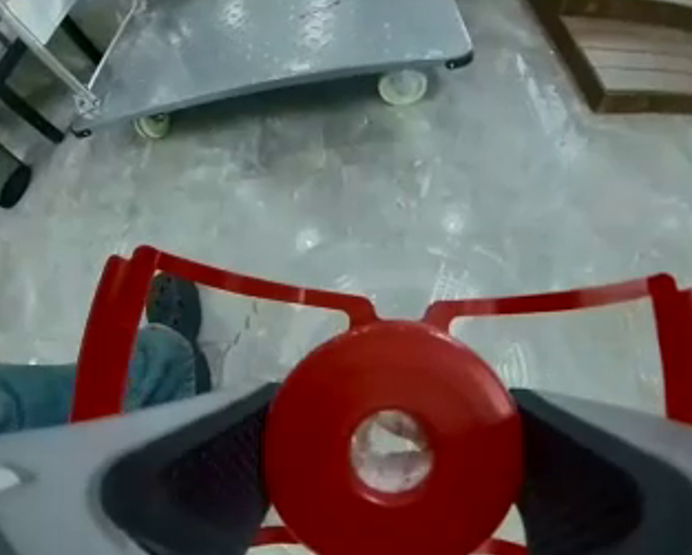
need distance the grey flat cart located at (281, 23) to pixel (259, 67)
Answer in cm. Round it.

17

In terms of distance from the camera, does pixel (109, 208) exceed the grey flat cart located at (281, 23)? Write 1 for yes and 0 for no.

1

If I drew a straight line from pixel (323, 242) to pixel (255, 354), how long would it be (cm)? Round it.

28

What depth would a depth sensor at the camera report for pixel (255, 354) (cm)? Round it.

71

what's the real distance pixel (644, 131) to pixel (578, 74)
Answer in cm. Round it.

26

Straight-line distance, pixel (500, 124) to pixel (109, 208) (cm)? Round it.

112

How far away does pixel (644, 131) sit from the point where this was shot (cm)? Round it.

65

